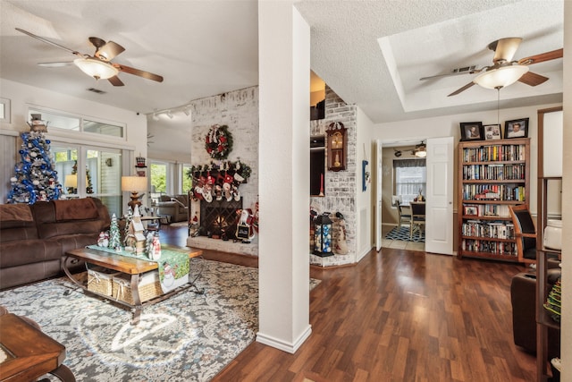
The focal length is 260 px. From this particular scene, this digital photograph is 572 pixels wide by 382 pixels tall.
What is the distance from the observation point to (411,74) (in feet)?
12.2

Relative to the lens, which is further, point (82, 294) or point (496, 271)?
point (496, 271)

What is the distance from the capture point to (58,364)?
3.34ft

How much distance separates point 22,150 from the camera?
13.8 ft

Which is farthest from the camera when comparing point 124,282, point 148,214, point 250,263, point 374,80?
point 148,214

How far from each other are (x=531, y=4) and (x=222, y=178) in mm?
4439

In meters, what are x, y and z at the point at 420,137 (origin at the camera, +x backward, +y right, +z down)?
(-4.88, 2.56, -1.02)

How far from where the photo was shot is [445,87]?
4195 millimetres

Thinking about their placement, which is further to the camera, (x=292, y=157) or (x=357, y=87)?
(x=357, y=87)

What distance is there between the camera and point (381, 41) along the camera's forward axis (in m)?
2.43

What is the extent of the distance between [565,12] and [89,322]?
11.7 ft

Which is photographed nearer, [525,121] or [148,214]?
[525,121]

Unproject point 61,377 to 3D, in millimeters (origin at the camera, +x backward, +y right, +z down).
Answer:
(-1049, -920, 764)

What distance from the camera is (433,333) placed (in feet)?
6.91

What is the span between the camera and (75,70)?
4.02 meters

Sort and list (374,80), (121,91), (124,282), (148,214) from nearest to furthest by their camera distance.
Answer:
(124,282) → (374,80) → (121,91) → (148,214)

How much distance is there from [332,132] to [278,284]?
291 cm

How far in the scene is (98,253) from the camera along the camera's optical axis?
2.75m

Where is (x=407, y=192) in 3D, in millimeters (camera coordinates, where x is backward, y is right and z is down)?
(-8117, 3863, 57)

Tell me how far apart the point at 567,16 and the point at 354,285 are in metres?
2.83

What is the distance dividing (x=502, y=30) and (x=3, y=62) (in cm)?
646

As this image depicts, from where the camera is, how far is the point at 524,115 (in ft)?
13.9

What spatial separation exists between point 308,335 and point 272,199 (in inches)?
44.7
